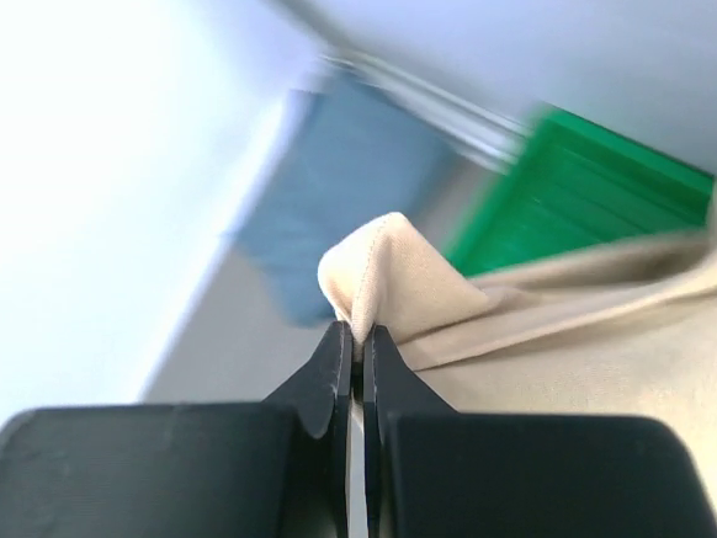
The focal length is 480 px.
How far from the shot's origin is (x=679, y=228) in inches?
16.01

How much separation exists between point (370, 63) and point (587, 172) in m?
0.32

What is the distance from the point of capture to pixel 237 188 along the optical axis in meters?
0.70

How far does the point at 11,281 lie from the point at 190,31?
0.36 metres

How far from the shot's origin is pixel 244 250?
735 mm

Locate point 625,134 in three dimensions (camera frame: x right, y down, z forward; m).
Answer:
(0.226, -0.114, 0.402)

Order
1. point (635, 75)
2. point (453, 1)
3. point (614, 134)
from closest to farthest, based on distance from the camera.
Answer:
point (635, 75), point (453, 1), point (614, 134)

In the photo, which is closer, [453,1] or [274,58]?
[453,1]

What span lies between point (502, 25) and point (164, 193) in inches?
18.26

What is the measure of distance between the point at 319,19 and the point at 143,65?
22.8cm

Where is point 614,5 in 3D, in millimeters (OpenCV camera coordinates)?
(134, -138, 249)

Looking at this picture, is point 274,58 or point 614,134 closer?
point 614,134

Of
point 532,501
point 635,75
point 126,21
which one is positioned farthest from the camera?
point 126,21

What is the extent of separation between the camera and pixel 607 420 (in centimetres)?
3.4

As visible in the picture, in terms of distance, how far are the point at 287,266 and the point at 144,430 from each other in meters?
0.57

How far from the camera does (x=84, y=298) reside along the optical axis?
2.137 feet

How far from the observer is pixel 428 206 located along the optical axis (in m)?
0.53

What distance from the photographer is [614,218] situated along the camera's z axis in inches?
17.26

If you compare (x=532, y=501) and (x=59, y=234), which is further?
(x=59, y=234)

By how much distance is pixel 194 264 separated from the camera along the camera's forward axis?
0.73m

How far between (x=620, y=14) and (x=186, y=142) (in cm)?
50.9

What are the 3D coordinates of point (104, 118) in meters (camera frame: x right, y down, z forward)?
(-0.284, -0.167, 0.541)

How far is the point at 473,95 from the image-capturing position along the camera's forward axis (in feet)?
1.77
